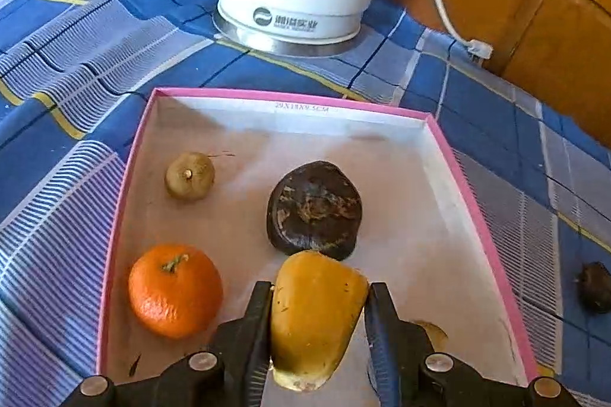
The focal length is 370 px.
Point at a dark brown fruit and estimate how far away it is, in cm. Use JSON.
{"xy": [315, 210], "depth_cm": 17.2}
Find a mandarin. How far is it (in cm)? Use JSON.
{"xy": [175, 289], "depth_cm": 12.5}
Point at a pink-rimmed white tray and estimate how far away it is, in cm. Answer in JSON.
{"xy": [286, 99], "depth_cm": 22.2}
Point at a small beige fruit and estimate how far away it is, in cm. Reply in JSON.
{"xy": [190, 174], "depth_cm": 17.3}
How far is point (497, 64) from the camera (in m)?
0.435
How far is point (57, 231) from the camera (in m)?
0.144
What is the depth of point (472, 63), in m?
0.414
